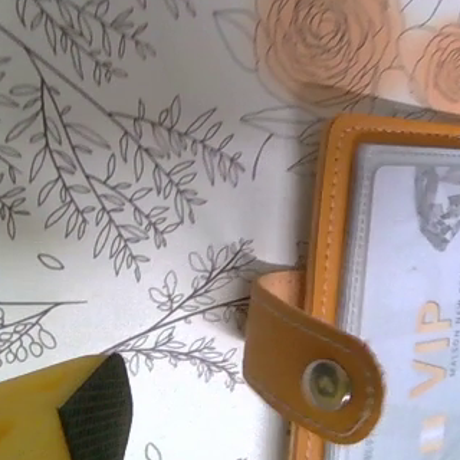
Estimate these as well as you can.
Q1. Is the pale grey credit card located at 433,289 at a distance of less than 0.09 m from the tips of the gripper fingers? Yes or no?
A1. yes

